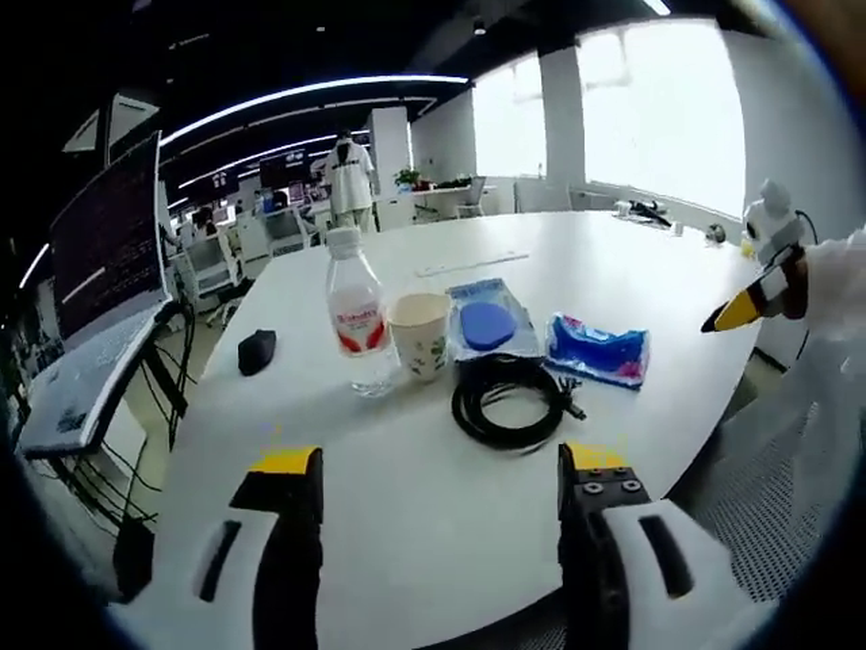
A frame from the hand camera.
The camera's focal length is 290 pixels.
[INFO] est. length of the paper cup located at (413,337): 9.8 centimeters
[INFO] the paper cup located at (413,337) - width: 5.5 centimeters
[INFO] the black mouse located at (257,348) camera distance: 35.9 centimeters
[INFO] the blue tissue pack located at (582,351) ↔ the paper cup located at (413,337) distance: 20.8 centimeters
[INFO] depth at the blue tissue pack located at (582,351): 32.2 centimeters
